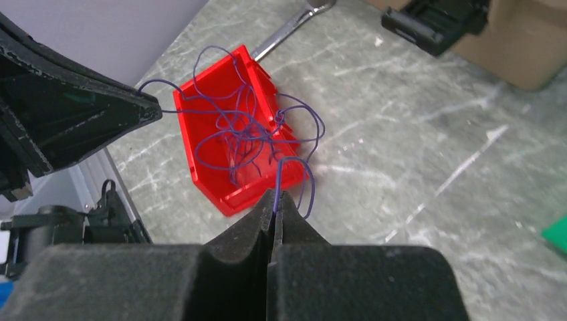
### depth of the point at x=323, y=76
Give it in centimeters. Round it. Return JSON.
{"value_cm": 40}

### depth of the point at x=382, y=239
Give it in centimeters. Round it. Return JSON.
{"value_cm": 32}

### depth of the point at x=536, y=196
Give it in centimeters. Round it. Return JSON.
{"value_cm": 27}

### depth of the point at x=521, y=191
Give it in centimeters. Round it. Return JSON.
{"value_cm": 28}

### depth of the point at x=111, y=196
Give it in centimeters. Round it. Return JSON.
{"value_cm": 49}

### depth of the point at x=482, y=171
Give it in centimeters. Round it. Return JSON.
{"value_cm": 29}

